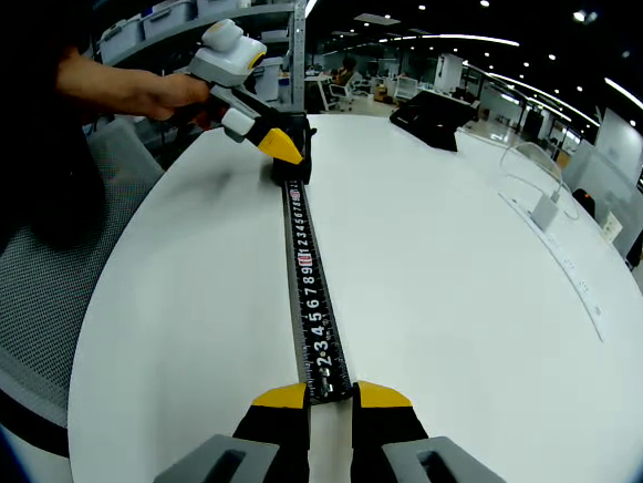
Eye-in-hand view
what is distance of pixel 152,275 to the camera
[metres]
Approximately 0.178 m
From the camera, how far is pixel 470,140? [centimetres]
Approximately 57.9 cm
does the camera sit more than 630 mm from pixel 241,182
No
